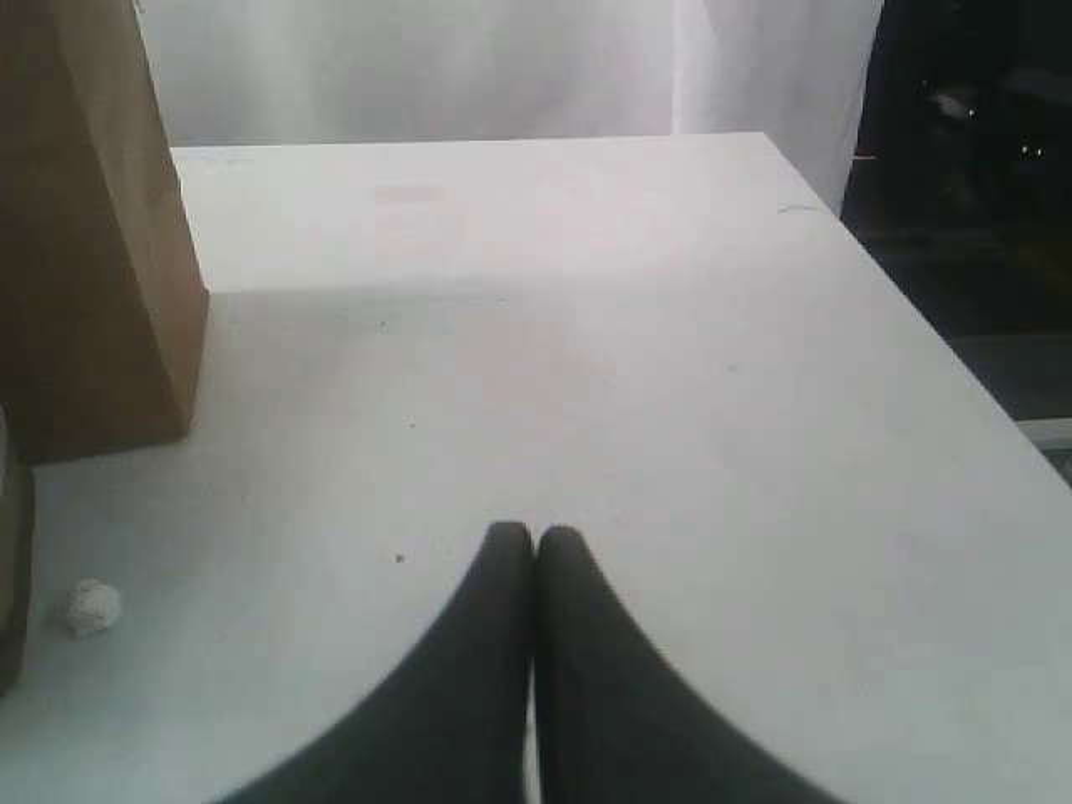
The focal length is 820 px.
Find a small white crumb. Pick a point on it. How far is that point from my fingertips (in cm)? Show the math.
Where the fingertips would meet: pixel (529, 587), depth ~ 12.0 cm
Small white crumb: pixel (92, 608), depth ~ 30.9 cm
Forward = object depth - fingertip depth = 30.9 - 12.0 = 18.9 cm
Right of the fingertips ~ -16.3 cm
Down from the fingertips ~ 5.8 cm
Distance = sqrt(forward**2 + right**2 + down**2) = sqrt(18.9**2 + (-16.3)**2 + 5.8**2) = 25.6 cm
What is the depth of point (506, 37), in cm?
75.1
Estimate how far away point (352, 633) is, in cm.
31.0
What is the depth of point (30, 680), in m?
0.294
